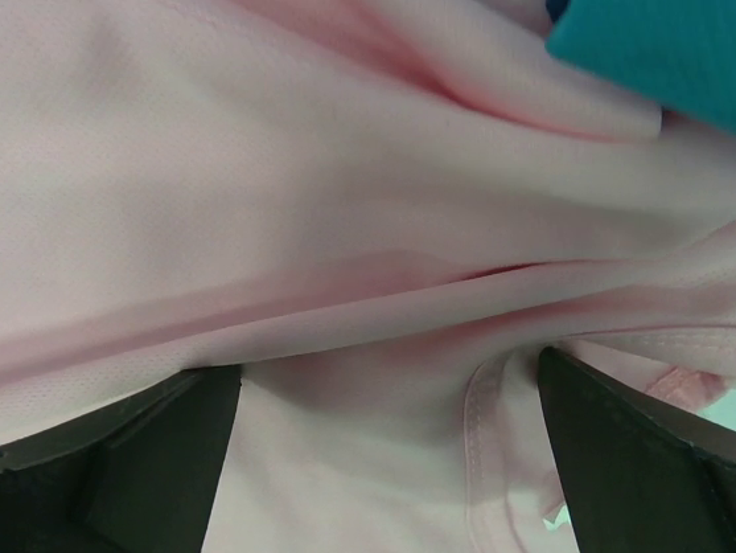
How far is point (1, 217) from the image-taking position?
134 mm

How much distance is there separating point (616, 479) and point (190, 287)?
0.360 feet

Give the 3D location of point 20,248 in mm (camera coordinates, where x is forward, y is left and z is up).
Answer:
(137, 90, 7)

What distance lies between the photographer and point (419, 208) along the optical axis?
12.8 centimetres

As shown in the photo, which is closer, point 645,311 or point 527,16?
point 527,16

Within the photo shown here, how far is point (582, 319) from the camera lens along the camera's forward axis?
0.134 metres

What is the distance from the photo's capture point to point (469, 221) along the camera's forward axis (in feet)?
0.420

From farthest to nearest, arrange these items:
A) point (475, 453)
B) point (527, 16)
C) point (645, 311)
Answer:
point (475, 453) > point (645, 311) > point (527, 16)

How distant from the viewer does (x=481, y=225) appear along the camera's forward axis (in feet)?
0.420

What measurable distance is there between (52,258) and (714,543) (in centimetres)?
15.3

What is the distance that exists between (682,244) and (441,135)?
6.6cm

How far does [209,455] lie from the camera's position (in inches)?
4.94

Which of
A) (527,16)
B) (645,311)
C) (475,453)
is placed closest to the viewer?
(527,16)

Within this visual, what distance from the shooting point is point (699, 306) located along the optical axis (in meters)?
0.129

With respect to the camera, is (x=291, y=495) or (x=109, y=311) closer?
(x=109, y=311)

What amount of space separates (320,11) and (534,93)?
0.158 ft

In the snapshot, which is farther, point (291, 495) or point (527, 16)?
point (291, 495)

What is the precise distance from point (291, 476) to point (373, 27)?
13.5cm

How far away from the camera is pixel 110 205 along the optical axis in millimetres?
131

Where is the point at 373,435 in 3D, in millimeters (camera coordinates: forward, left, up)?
(157, -2, -49)

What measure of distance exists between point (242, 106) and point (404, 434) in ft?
0.333

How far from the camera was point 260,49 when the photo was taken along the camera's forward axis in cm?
11.0

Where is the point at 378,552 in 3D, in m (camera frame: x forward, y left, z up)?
(0.184, -0.004, -0.100)
